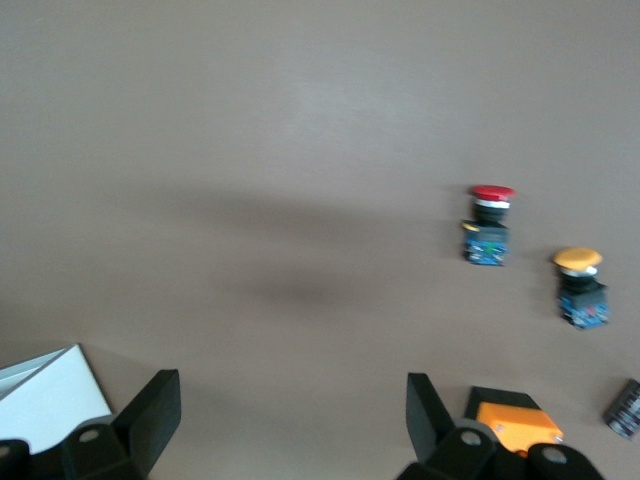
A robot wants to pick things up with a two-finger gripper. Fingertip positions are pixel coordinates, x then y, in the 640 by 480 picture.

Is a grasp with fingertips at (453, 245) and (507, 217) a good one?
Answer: Yes

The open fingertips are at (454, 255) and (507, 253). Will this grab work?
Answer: Yes

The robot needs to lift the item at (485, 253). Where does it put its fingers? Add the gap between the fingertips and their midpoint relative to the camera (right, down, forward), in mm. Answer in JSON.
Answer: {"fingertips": [[452, 221], [508, 224]], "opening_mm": 59, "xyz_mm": [163, -19, 398]}

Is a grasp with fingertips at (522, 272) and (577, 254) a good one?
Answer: No

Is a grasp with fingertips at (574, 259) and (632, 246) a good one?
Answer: No

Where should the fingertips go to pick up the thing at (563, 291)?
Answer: [[549, 293], [604, 277]]

